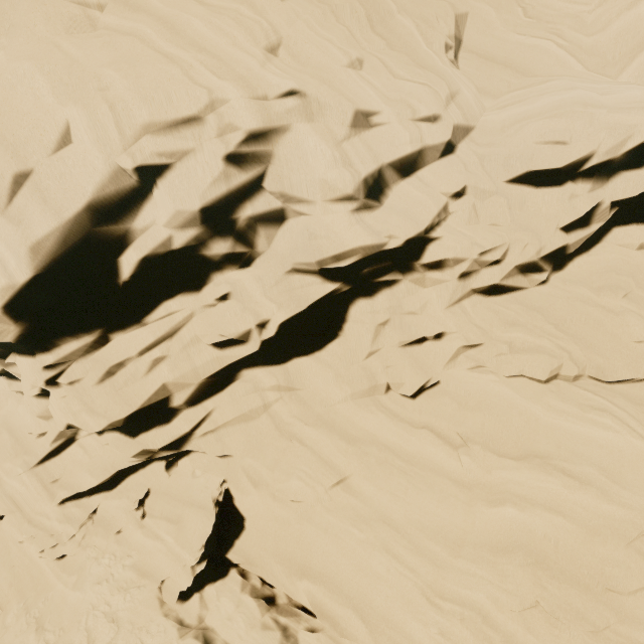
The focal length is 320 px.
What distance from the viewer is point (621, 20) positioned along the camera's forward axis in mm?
10742

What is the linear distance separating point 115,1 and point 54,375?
10.4 meters

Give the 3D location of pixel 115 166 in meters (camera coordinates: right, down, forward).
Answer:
(-4.91, -3.69, 7.64)

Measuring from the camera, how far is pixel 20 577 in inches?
518

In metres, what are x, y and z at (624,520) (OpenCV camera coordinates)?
(7.73, 5.08, 8.23)

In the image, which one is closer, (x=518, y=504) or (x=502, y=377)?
(x=518, y=504)

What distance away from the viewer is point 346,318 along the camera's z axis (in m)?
10.7

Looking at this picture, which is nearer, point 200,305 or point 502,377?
point 200,305

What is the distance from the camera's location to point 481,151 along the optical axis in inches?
396

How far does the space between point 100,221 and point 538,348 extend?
13.1m

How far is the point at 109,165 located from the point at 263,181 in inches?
140

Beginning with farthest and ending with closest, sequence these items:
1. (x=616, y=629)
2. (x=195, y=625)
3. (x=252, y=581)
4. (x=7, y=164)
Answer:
1. (x=252, y=581)
2. (x=195, y=625)
3. (x=616, y=629)
4. (x=7, y=164)

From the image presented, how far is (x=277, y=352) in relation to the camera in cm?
1127

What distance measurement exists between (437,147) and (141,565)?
17014 mm

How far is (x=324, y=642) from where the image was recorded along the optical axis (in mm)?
9930

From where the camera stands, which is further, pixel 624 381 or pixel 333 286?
pixel 624 381

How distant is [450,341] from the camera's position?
10961 mm

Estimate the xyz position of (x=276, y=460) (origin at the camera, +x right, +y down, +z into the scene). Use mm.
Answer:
(-1615, 4881, 11359)

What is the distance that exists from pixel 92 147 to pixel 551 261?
1350 cm

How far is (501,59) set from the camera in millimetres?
11344

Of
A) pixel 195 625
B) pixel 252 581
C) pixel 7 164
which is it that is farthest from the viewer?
pixel 252 581

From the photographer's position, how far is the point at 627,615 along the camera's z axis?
809cm

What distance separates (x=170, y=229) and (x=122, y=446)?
26.9ft
